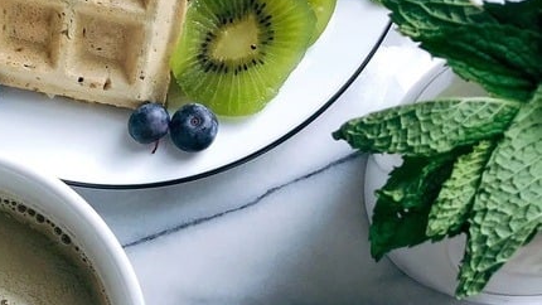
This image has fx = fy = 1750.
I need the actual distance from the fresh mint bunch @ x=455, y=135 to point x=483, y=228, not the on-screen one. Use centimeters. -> around 2.3 centimeters
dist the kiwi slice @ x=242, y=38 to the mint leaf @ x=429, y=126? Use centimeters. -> around 7.8 centimeters
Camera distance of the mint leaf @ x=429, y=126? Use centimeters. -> around 41.3 centimeters
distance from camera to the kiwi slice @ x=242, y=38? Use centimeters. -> around 47.2 centimeters
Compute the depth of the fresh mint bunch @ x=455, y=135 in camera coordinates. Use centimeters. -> around 41.2 centimeters
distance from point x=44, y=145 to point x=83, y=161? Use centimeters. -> around 1.2 centimeters
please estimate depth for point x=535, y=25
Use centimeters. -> around 41.1 centimeters
